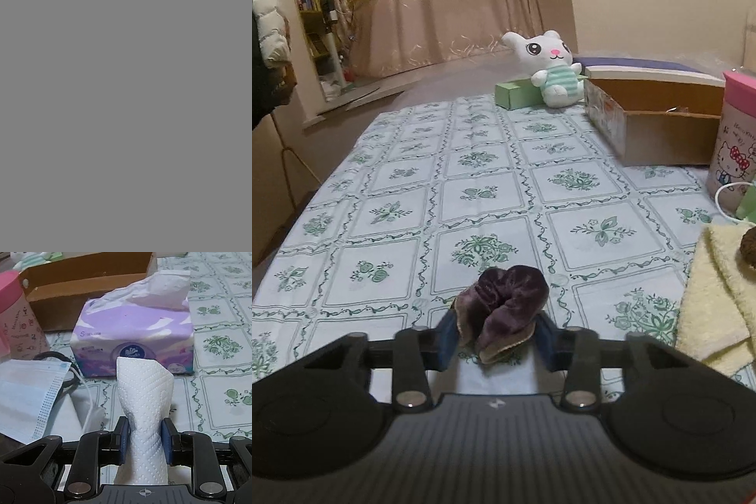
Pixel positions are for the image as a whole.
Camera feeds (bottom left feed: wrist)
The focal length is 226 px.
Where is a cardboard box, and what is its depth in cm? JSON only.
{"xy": [85, 281], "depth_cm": 49.0}
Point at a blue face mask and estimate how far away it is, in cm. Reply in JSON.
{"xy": [16, 396], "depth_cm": 21.2}
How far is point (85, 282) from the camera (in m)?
0.490
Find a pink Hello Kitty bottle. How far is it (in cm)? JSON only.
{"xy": [7, 314], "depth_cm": 24.4}
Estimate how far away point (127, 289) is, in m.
0.265
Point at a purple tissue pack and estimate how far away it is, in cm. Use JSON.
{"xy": [133, 329], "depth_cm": 23.0}
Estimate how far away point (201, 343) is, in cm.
29.5
